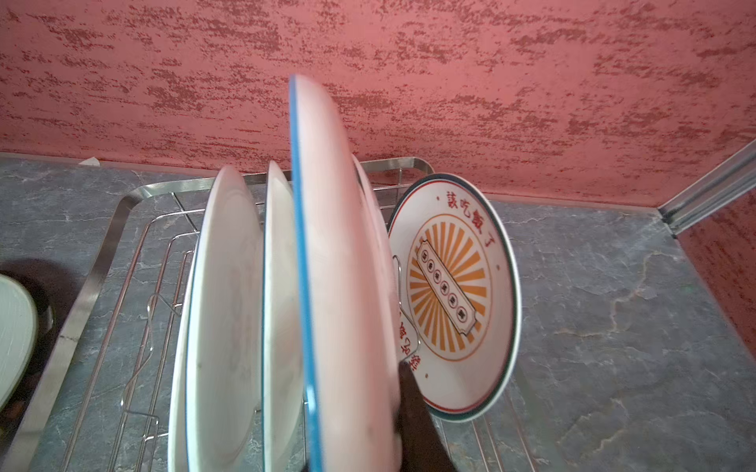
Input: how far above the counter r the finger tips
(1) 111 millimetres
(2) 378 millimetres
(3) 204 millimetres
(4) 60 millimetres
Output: 3
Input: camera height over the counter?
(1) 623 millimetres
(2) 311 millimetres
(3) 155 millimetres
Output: 2
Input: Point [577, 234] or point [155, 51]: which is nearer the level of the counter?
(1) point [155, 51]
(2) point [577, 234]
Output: 2
